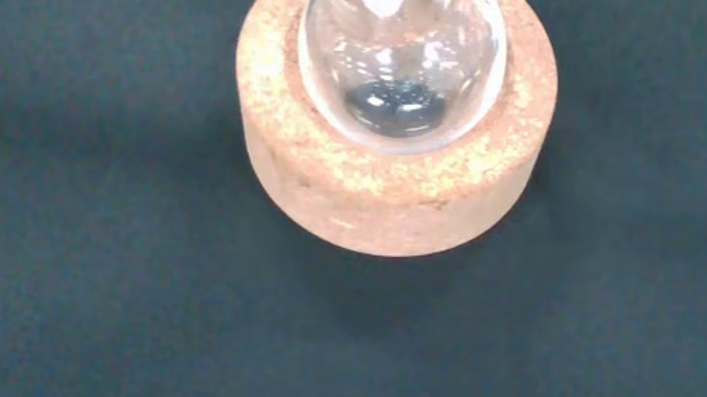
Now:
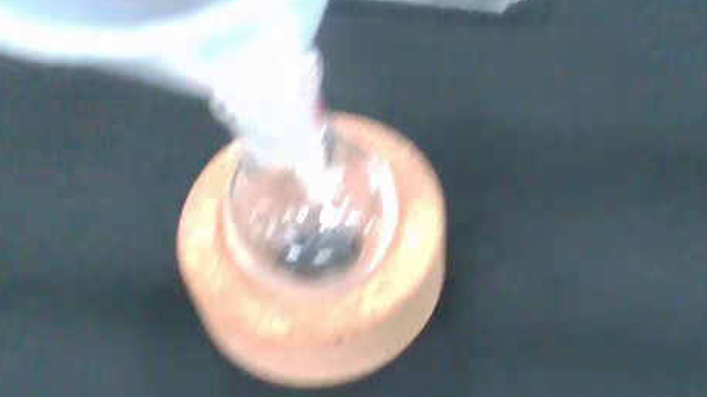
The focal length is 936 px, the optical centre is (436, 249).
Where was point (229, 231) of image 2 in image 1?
[305, 65]
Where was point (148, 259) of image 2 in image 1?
[178, 96]
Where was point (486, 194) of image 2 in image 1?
[578, 54]
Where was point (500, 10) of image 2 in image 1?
out of view
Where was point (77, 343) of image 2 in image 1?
[93, 191]
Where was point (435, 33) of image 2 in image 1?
out of view
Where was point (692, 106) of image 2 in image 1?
out of view
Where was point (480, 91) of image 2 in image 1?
out of view
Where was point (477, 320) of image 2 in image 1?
[573, 198]
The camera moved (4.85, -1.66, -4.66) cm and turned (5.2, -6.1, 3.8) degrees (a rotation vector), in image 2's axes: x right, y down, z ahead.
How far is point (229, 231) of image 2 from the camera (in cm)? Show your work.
In image 1: (305, 65)
Lens distortion: small
Corrected for the turn = (305, 65) rotated by (-5.2, 6.1, -3.8) degrees = (398, 159)
Parallax in x = 398 - 229 = 169 px
Pixels from centre = 398 - 436 = -38 px
Depth = (focal length * move right - pixels from centre * move ahead) / parallax = (936 * 4.85 - (-38) * (-4.66)) / 169 = (4539.6 - 177.08) / 169 = 4362.52 / 169 = 25.8 cm
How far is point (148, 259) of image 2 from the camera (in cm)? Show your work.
In image 1: (178, 96)
Lens distortion: small
Corrected for the turn = (178, 96) rotated by (-5.2, 6.1, -3.8) degrees = (278, 198)
Parallax in x = 278 - 148 = 130 px
Pixels from centre = 278 - 436 = -158 px
Depth = (focal length * move right - pixels from centre * move ahead) / parallax = (936 * 4.85 - (-158) * (-4.66)) / 130 = (4539.6 - 736.28) / 130 = 3803.32 / 130 = 29.3 cm
